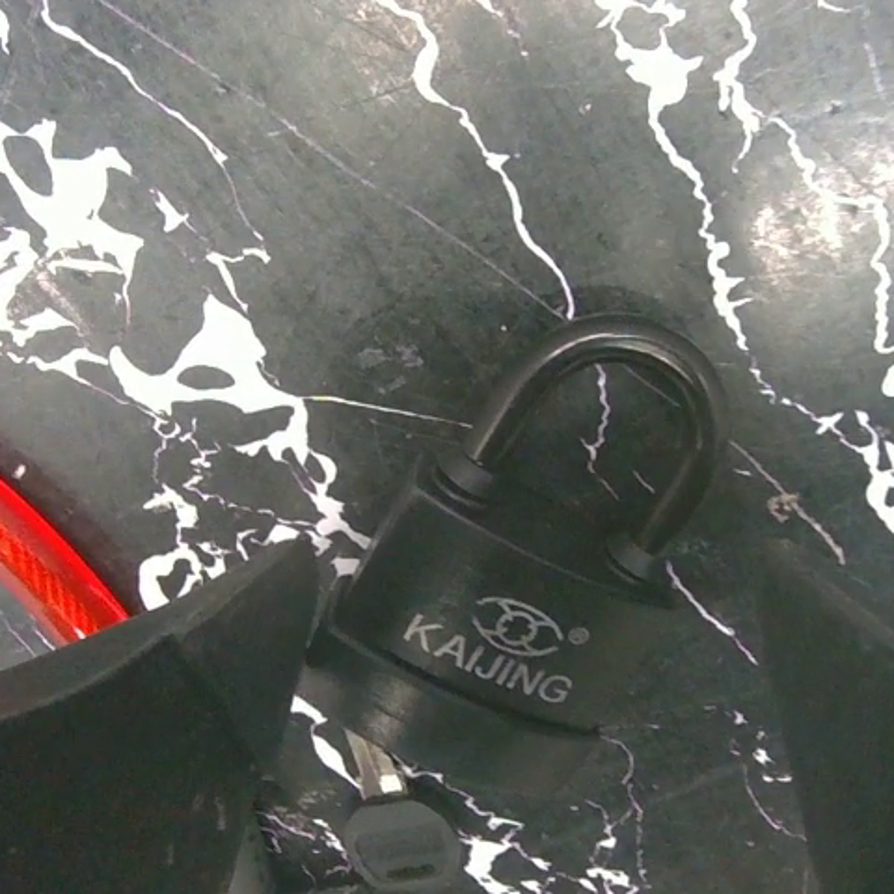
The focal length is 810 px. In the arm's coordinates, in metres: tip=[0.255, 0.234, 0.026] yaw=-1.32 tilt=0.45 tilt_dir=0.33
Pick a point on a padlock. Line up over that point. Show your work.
Padlock: pixel (492, 624)
Spot straight below the gripper: (535, 558)
Gap right in the picture ~ -0.006 m
Gap up in the picture ~ -0.004 m
Picture right, in the arm's axes = (cos(yaw), sin(yaw)) = (cos(-1.32), sin(-1.32)) = (0.248, -0.969)
Picture up, in the arm's axes = (-sin(yaw), cos(yaw)) = (0.969, 0.248)
Move = gap right * picture right + gap up * picture up = -0.006 * (0.248, -0.969) + (-0.004) * (0.969, 0.248) = (-0.005, 0.005) m
Goal = tip + move = (0.255, 0.234) + (-0.005, 0.005) = (0.250, 0.239) m
Distance to move = sqrt((-0.005)**2 + 0.005**2) = 0.007 m
Lined up to begin with (within 0.02 m)? 0.007 < 0.02, so yes
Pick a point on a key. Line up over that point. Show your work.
Key: pixel (397, 837)
Spot straight below the gripper: (535, 558)
Gap right in the picture ~ -0.033 m
Gap up in the picture ~ -0.081 m
Picture right, in the arm's axes = (cos(yaw), sin(yaw)) = (cos(-1.32), sin(-1.32)) = (0.248, -0.969)
Picture up, in the arm's axes = (-sin(yaw), cos(yaw)) = (0.969, 0.248)
Move = gap right * picture right + gap up * picture up = -0.033 * (0.248, -0.969) + (-0.081) * (0.969, 0.248) = (-0.087, 0.012) m
Goal = tip + move = (0.255, 0.234) + (-0.087, 0.012) = (0.168, 0.246) m
Distance to move = sqrt((-0.087)**2 + 0.012**2) = 0.088 m
Lined up to begin with (within 0.02 m)? 0.088 >= 0.02, so no
